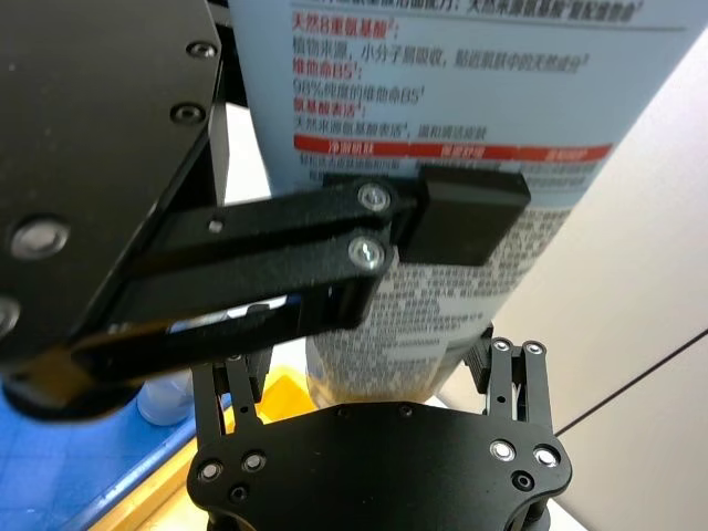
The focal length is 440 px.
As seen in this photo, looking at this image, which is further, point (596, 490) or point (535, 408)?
point (596, 490)

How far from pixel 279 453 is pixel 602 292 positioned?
1.333 feet

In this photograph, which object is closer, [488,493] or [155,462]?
[488,493]

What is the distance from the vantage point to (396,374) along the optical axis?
105mm

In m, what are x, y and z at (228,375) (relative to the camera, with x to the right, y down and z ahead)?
(-0.037, 0.032, 0.126)

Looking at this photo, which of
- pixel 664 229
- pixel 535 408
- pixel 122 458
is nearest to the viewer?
pixel 535 408

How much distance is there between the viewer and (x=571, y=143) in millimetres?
64

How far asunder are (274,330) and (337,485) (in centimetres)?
3.7

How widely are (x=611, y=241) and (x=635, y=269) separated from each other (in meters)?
0.033

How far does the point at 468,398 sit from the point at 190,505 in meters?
0.338

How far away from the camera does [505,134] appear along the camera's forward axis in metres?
0.063

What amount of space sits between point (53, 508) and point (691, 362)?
536 millimetres

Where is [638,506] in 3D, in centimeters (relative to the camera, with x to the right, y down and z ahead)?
(32.1, 27.4, 48.8)

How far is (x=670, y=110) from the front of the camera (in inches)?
13.32

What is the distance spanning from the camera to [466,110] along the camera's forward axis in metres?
0.060

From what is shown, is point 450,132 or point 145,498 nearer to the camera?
point 450,132

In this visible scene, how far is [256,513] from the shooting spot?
8.1cm

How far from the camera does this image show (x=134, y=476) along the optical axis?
268 millimetres

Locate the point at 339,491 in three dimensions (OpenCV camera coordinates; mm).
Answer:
(-3, 46, 87)

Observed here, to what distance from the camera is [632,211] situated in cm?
37.4

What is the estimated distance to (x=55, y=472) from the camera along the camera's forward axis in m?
0.305

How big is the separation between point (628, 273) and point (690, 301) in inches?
2.14

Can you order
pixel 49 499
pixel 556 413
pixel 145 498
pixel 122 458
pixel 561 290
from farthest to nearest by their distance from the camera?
pixel 556 413
pixel 561 290
pixel 122 458
pixel 49 499
pixel 145 498
